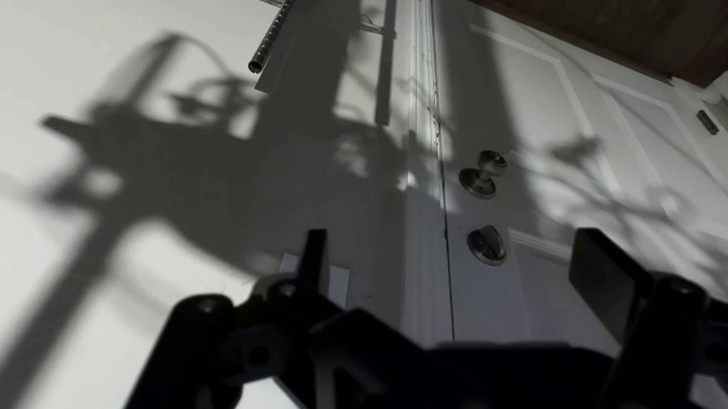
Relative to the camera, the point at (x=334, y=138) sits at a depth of 72 cm.
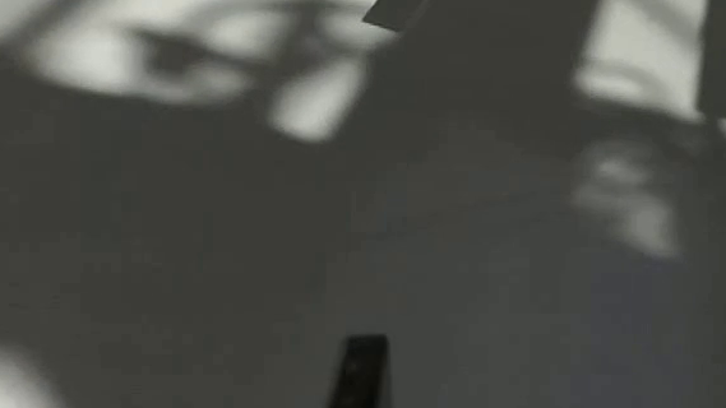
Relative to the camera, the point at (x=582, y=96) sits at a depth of 55 cm.
